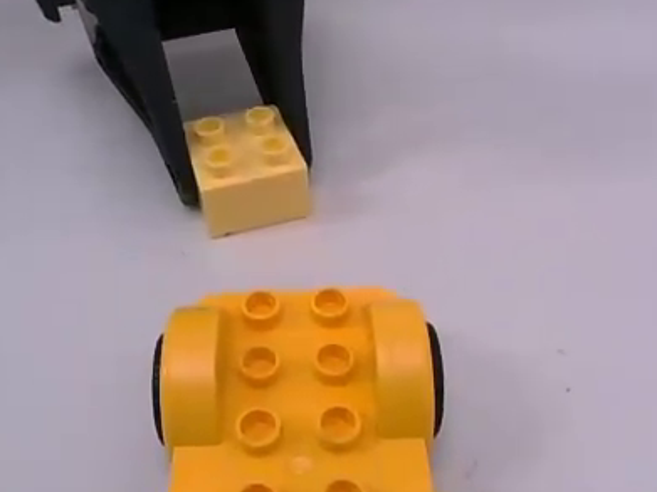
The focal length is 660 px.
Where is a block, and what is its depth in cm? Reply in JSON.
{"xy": [252, 173], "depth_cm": 19.1}
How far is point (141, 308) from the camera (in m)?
0.18
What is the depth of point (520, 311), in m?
0.18
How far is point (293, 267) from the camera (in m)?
0.19
